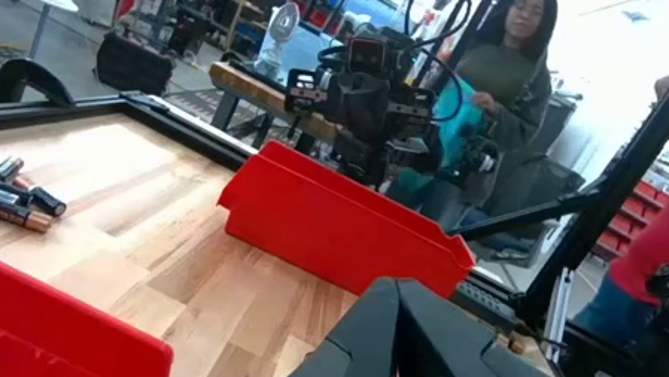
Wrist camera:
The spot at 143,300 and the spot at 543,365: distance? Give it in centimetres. 53
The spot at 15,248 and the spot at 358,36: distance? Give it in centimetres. 42
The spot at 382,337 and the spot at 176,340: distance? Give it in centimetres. 33
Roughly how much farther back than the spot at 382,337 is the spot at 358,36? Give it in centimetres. 53
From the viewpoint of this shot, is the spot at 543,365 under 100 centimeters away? Yes.
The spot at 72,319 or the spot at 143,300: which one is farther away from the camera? spot at 143,300
